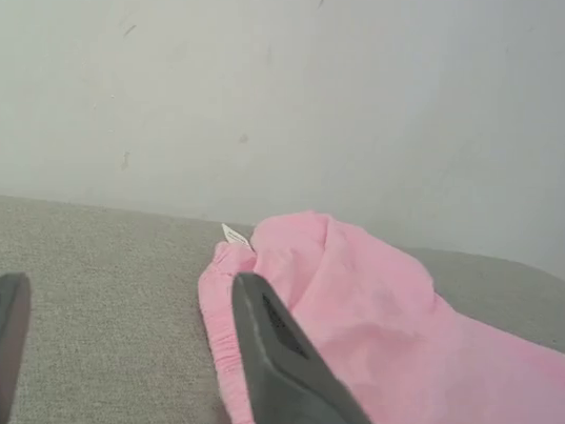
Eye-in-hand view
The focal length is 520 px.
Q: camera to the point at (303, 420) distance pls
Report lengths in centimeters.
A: approximately 7.5 centimeters
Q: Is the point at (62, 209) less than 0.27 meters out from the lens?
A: no
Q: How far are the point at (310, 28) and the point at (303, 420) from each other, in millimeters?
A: approximately 514 millimeters
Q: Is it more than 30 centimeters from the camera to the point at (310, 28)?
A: yes
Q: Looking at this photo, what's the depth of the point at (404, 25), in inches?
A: approximately 23.1 inches
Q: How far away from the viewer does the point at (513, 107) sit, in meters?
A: approximately 0.717 meters
